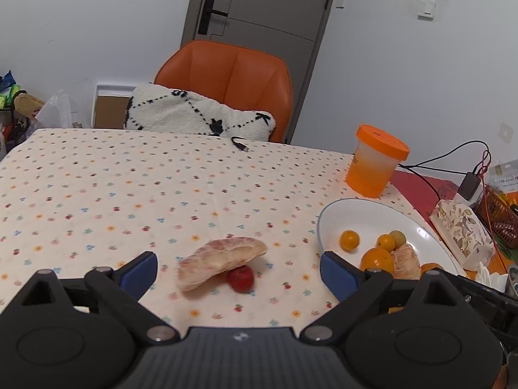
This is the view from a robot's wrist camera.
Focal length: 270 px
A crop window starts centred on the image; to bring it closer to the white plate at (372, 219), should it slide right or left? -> Right
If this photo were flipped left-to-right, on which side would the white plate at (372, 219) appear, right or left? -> Left
